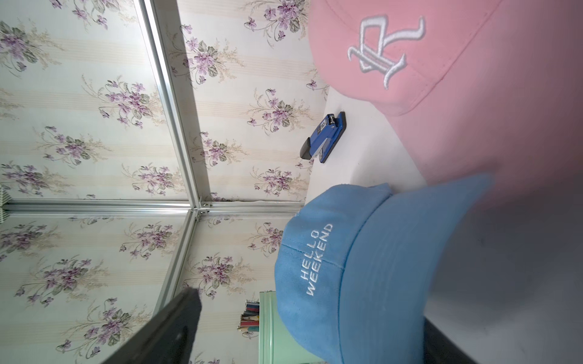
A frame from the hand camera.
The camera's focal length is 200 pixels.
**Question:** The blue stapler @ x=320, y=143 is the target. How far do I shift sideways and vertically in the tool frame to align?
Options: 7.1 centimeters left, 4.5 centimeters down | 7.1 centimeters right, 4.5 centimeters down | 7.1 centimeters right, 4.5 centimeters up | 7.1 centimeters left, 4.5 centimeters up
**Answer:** 7.1 centimeters right, 4.5 centimeters down

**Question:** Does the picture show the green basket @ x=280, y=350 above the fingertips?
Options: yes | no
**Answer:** no

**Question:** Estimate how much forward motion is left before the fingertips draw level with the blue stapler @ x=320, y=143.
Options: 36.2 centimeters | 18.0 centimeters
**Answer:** 36.2 centimeters

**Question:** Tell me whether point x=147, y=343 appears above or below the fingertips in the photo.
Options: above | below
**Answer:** below

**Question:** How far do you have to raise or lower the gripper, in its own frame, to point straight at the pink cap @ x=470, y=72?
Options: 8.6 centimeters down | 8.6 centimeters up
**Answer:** 8.6 centimeters up

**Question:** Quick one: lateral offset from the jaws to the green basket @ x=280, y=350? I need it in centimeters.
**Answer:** 1.2 centimeters left

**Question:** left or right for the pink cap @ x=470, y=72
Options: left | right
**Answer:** right

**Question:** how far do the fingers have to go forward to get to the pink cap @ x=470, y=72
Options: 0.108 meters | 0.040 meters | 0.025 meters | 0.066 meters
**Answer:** 0.066 meters

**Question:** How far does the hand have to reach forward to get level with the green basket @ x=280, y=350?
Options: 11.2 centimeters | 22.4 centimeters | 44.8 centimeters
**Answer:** 11.2 centimeters

